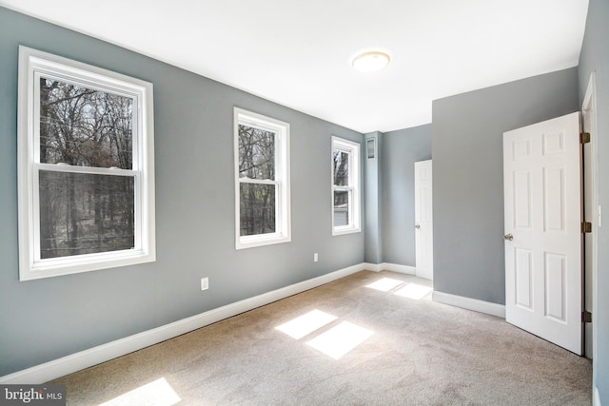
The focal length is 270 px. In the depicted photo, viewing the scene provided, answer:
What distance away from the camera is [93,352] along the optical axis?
7.21 ft

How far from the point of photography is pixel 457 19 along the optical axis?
2070mm

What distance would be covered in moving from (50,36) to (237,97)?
1654mm

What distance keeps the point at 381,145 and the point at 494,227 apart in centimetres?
262

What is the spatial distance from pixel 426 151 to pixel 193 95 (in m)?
3.82

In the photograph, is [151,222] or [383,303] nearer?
[151,222]

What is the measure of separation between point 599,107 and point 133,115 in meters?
3.57

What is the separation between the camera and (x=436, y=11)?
6.51ft

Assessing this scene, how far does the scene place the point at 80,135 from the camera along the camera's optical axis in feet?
7.46

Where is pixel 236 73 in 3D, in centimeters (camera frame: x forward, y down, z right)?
(293, -140, -73)

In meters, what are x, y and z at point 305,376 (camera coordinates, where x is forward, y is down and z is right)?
(2.07, 1.32, 0.01)

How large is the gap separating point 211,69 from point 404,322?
343cm

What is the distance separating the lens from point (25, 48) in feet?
6.39

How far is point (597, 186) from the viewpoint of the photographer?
68.5 inches

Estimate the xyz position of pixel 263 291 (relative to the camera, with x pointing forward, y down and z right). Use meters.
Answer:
(3.53, 1.15, -0.54)

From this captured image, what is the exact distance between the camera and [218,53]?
8.36ft

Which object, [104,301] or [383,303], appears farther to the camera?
[383,303]

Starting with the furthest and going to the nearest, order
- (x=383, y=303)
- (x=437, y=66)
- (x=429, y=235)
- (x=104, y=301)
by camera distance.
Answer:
(x=429, y=235) > (x=383, y=303) > (x=437, y=66) > (x=104, y=301)

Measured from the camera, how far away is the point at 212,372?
6.98ft

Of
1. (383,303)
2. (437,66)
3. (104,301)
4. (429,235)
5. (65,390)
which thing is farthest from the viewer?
(429,235)

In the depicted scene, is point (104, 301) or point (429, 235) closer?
point (104, 301)

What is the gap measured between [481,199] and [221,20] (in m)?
3.35

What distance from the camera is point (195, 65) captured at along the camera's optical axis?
274cm
